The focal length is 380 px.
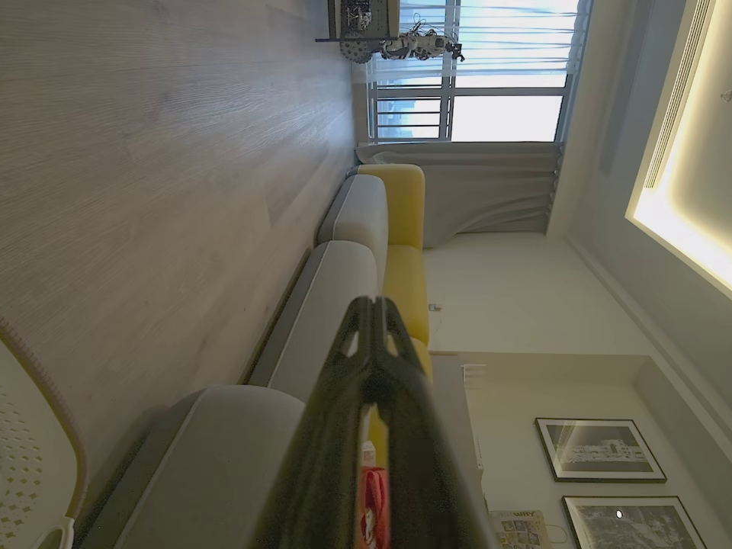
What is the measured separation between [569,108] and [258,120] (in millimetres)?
3402

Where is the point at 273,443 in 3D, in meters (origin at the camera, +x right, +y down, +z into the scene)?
(-0.157, 0.285, 0.641)

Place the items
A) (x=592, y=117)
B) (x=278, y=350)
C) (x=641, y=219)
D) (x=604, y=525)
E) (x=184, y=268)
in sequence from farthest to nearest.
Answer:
(x=592, y=117) → (x=641, y=219) → (x=604, y=525) → (x=278, y=350) → (x=184, y=268)

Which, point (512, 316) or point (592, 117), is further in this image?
point (592, 117)

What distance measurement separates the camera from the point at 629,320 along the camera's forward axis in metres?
2.779

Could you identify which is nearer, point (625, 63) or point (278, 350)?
point (278, 350)

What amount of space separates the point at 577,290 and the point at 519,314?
732 mm

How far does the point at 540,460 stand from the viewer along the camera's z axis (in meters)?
2.141

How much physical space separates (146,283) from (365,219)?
1487 mm

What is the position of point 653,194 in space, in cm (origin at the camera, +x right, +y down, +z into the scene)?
(240.5, -67.3, 294.1)

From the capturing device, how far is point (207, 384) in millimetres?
972

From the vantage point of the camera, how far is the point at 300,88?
5.705 feet

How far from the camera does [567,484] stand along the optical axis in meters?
2.016

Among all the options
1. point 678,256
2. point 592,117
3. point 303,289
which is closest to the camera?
point 303,289

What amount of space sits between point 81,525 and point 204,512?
0.208 meters

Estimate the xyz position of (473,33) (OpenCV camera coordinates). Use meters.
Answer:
(0.955, -2.162, 3.193)

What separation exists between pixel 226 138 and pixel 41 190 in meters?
0.595

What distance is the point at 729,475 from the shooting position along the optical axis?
1.831m

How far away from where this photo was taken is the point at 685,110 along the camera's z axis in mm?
2679

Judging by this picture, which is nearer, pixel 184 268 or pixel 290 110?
pixel 184 268

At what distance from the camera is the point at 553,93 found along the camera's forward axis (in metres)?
3.493

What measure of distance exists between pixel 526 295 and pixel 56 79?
313.0cm

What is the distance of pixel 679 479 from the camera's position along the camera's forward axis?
2012 millimetres
